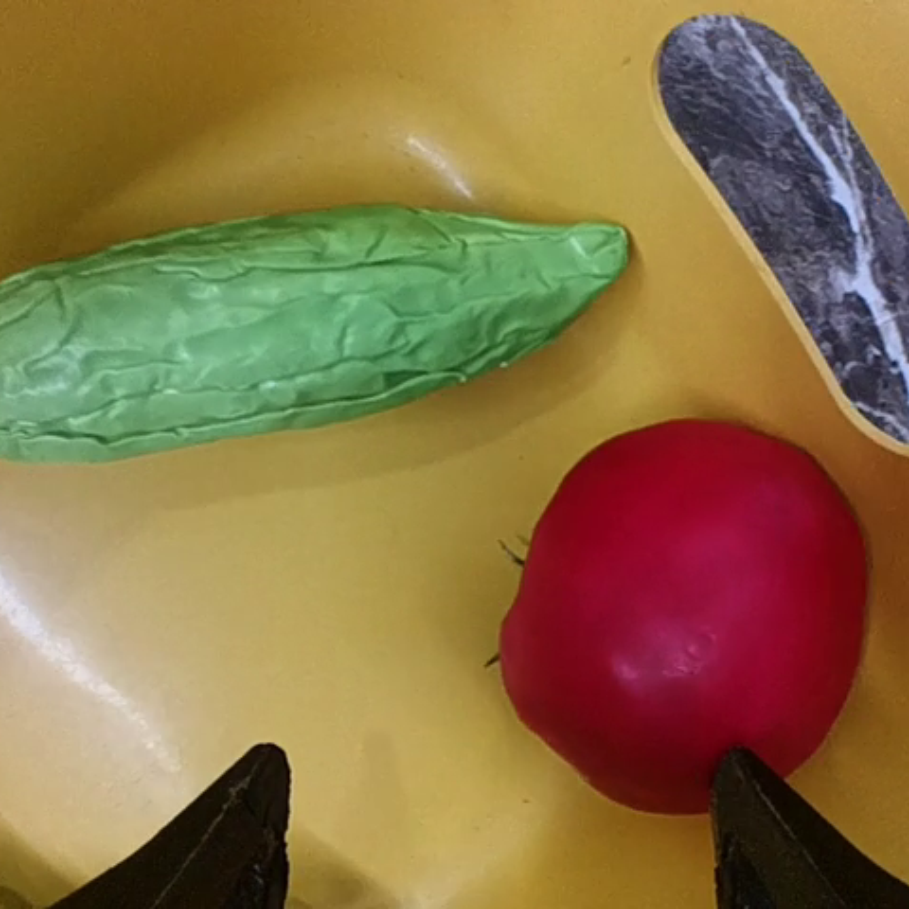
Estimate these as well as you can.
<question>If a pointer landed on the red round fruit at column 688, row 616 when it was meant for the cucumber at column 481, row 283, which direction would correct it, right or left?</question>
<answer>left</answer>
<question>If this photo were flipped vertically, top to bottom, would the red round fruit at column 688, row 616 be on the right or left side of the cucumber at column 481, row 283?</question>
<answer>right</answer>
